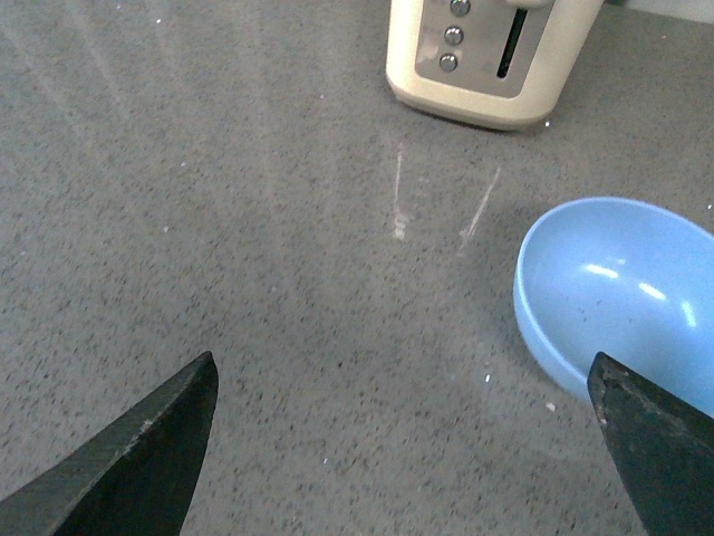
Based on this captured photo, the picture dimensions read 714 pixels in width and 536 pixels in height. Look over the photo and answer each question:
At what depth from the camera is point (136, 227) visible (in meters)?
0.328

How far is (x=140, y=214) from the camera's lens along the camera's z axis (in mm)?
335

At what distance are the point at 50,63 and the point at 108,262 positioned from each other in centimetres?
28.1

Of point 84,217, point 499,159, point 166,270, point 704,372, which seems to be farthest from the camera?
point 499,159

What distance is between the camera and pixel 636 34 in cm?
50.0

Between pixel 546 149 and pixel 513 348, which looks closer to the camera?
pixel 513 348

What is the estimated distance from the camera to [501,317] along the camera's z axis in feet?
0.958

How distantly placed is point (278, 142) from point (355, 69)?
0.428ft

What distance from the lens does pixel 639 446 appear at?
8.4cm

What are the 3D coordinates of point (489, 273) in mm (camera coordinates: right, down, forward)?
(93, -1, 312)

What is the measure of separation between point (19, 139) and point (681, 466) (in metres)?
0.484

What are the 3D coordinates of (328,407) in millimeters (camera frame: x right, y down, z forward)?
(-16, 76, 257)

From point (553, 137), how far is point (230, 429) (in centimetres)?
35.5

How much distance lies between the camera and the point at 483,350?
0.279 metres

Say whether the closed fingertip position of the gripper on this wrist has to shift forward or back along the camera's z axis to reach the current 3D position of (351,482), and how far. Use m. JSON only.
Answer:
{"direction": "forward", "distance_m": 0.133}

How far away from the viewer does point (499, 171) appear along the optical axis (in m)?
0.370

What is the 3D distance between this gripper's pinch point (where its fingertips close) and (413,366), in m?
0.175

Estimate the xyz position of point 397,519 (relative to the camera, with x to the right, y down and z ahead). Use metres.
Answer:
(0.021, 0.125, 0.226)

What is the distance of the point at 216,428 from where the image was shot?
0.249m

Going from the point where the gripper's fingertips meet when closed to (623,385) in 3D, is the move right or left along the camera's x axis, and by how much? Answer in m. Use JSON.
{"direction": "right", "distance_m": 0.044}

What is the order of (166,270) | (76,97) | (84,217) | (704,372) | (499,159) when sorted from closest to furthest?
(704,372) → (166,270) → (84,217) → (499,159) → (76,97)

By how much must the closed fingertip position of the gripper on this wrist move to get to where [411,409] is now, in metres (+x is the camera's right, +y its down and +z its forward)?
(0.023, 0.056, 0.155)

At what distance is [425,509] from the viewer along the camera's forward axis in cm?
22.8

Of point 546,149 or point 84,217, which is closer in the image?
point 84,217

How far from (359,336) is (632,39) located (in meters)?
0.480

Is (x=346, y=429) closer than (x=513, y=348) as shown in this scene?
Yes

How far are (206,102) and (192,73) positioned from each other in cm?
5.3
